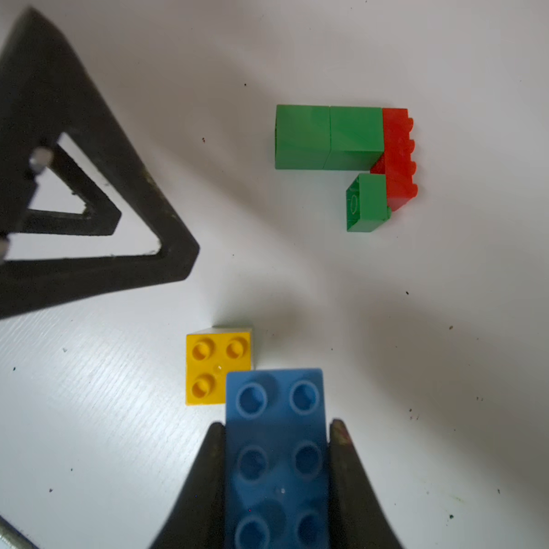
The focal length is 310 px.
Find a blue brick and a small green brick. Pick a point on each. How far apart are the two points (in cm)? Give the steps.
Blue brick: at (277, 426), depth ≈ 8.5 cm
Small green brick: at (301, 121), depth ≈ 22.2 cm
Difference in the image plane ≈ 14.2 cm
Depth difference = 22.2 − 8.5 = 13.7 cm
Distance = √(difference in the image plane² + depth difference²) = √(14.2² + 13.7²) = 19.7 cm
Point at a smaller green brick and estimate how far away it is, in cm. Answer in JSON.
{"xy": [368, 212], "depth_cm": 21.4}
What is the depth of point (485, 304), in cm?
24.8
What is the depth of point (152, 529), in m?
0.209
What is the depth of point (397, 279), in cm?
24.5
